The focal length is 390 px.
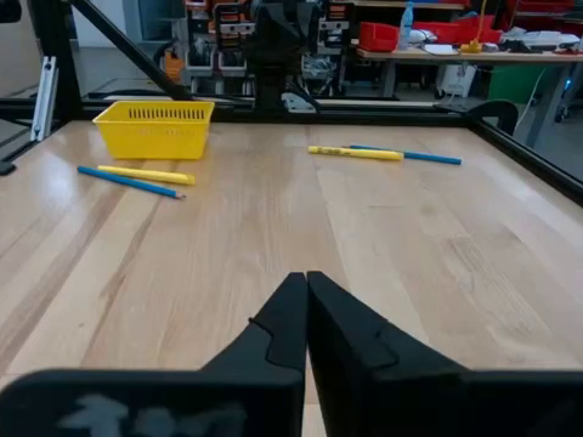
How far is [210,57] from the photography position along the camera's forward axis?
228.6 centimetres

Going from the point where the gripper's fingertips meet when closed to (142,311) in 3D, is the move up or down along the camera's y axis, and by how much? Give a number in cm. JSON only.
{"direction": "down", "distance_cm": 5.1}

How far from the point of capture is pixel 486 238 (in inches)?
16.00

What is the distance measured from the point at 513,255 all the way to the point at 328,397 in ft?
1.190

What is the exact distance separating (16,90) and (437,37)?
361.6 centimetres

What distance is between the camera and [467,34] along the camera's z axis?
2.401m

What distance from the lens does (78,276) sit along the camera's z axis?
0.314 meters

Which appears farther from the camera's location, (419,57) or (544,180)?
(419,57)

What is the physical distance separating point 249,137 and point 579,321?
1.596 feet

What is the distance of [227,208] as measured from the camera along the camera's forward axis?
42.9cm

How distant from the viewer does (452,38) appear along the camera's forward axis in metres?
2.432

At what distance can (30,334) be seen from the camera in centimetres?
25.8

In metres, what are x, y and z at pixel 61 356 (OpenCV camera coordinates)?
(-0.151, 0.091, 0.245)

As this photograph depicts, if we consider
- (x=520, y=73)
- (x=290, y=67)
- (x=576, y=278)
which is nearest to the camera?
(x=576, y=278)

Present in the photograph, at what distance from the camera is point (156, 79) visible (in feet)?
2.150

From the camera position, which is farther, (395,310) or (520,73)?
(520,73)

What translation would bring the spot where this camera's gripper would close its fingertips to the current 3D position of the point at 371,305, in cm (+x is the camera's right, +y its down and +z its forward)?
(5.8, 4.9, 20.0)

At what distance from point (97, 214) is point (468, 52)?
2.425 metres

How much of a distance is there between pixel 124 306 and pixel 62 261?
3.55 inches

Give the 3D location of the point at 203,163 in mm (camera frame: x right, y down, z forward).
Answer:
(-124, -77, 539)

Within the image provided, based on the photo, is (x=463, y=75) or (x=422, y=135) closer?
(x=422, y=135)

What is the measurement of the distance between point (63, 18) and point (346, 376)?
0.745 m

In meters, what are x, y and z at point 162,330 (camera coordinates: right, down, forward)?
(-0.092, 0.080, 0.271)

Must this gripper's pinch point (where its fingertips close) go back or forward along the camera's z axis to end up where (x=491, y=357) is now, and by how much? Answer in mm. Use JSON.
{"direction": "forward", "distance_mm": 161}

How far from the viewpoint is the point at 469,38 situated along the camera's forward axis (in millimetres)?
2393

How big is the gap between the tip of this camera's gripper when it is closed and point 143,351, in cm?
19.0

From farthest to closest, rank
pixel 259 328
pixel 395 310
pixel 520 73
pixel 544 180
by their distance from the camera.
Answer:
pixel 520 73 > pixel 544 180 > pixel 395 310 > pixel 259 328
